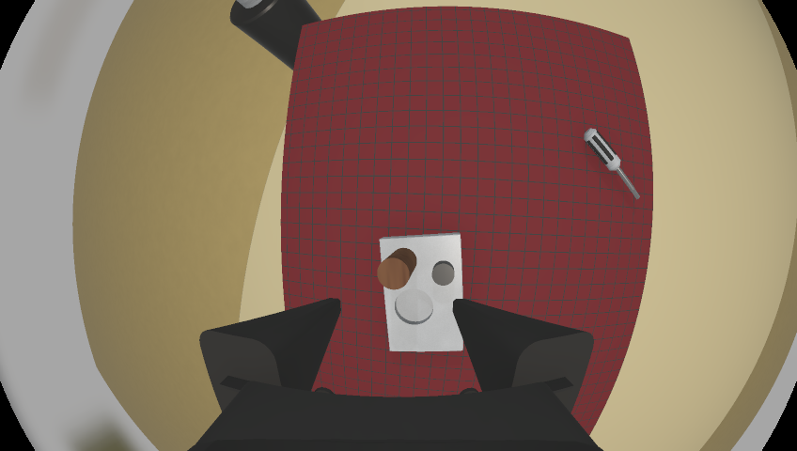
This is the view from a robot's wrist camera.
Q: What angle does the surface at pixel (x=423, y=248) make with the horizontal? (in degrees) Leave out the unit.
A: 0
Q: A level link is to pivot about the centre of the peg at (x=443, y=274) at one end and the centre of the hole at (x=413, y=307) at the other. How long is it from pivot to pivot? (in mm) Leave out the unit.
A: 37
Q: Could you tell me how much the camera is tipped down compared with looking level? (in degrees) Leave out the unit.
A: 79
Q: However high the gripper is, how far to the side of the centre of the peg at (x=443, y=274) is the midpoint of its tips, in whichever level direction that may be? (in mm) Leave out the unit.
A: 25
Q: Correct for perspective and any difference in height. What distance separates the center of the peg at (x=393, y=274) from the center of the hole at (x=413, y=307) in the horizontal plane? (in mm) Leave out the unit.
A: 38
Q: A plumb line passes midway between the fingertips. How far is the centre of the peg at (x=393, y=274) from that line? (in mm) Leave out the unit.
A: 15
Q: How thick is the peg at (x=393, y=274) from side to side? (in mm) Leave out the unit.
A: 20
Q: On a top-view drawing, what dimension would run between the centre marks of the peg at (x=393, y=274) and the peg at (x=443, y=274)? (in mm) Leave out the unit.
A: 31
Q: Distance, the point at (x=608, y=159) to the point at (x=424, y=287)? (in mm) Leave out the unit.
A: 185
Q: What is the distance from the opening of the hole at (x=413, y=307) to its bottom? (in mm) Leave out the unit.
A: 6
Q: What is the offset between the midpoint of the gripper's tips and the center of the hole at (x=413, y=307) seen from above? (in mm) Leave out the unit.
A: 24
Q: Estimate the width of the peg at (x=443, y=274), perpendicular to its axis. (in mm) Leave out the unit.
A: 16
